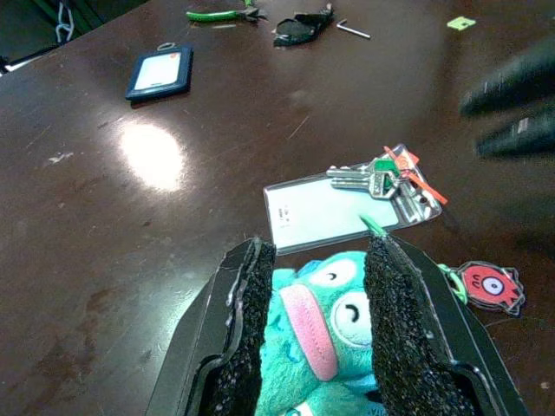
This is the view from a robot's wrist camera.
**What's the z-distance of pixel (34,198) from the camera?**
Approx. 315 millimeters.

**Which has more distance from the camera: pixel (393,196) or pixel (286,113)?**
Pixel (286,113).

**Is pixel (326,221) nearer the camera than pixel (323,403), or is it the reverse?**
Pixel (323,403).

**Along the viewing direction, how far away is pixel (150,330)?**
Approx. 202 millimeters.

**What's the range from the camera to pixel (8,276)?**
Approx. 252 millimeters.

